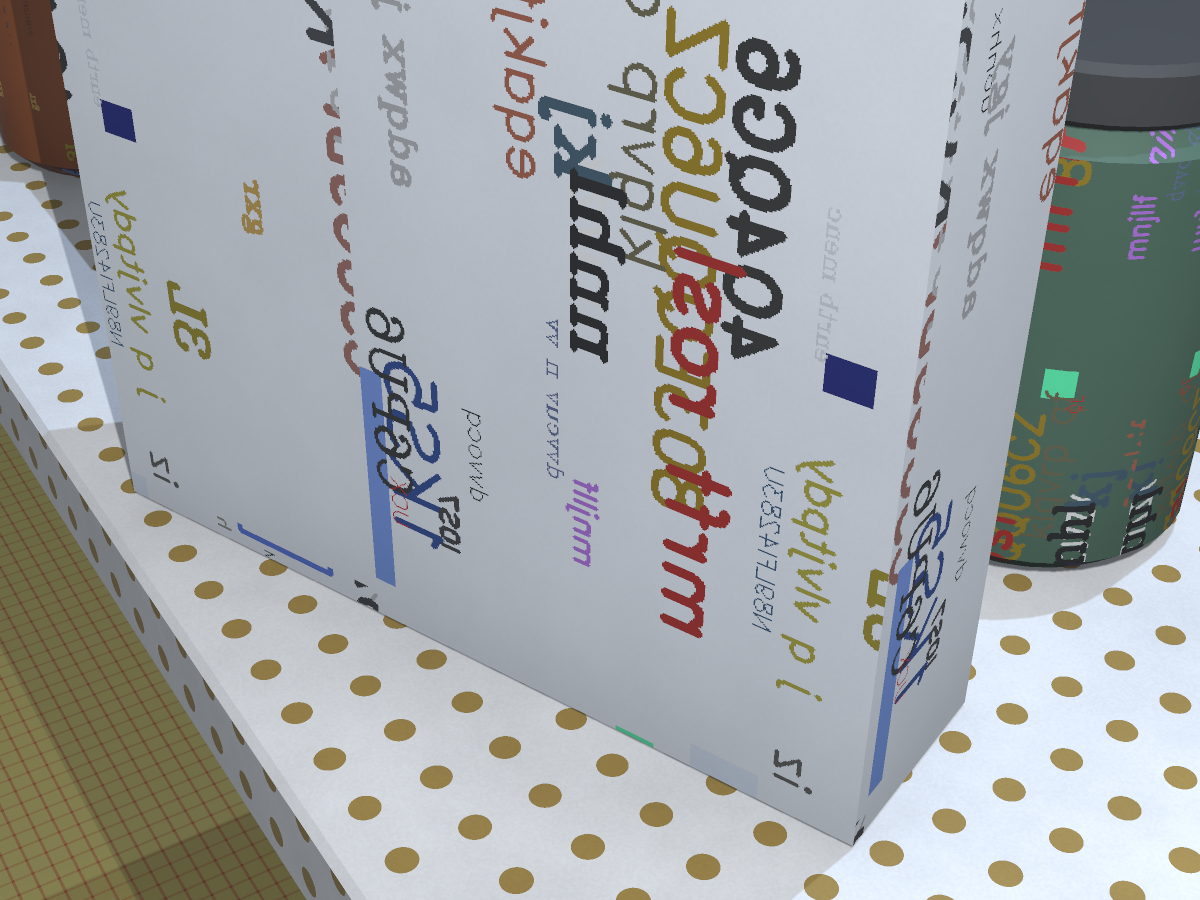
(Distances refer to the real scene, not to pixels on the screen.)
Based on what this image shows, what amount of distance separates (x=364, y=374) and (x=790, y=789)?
128mm

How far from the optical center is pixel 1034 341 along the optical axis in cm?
40.4

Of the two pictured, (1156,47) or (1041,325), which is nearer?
(1156,47)

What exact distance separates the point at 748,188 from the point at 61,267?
33.2 cm

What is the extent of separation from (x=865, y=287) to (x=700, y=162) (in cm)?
3.6

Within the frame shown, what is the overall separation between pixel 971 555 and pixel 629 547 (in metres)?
0.071

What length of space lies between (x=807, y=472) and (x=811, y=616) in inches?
1.30

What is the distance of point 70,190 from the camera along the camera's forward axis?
614 millimetres

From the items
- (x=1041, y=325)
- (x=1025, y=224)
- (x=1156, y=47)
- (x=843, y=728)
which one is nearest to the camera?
(x=1025, y=224)

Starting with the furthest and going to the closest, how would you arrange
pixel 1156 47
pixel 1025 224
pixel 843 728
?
pixel 1156 47, pixel 843 728, pixel 1025 224

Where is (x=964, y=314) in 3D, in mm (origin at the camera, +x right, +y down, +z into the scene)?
(64, -24, 312)

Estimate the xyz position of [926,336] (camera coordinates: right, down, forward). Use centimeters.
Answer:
(5.5, -1.9, 29.9)

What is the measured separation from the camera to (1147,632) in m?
0.426

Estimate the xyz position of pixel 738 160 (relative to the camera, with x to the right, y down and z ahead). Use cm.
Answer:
(2.4, -4.9, 30.2)

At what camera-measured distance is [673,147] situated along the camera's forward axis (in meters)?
0.309

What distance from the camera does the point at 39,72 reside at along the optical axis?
596 millimetres

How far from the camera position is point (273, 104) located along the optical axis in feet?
1.195

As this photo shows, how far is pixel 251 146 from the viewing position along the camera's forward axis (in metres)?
0.374

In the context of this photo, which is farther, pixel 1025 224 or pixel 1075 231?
pixel 1075 231

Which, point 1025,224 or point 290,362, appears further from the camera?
point 290,362

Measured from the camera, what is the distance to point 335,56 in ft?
1.138

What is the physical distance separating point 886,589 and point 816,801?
0.203 feet

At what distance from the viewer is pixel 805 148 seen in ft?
0.961
